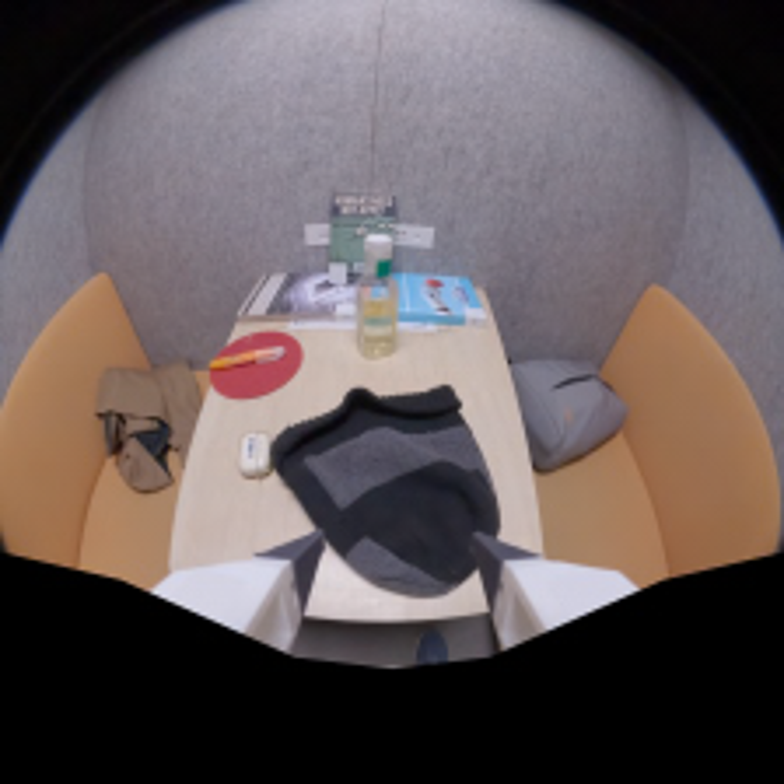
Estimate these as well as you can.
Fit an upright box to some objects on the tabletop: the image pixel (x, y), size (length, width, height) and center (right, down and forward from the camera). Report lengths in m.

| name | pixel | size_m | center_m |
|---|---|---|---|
| black and gray beanie | [400, 488] | [0.246, 0.233, 0.045] | [0.020, 0.097, 0.338] |
| white earbud case | [253, 463] | [0.052, 0.040, 0.022] | [-0.169, 0.084, 0.355] |

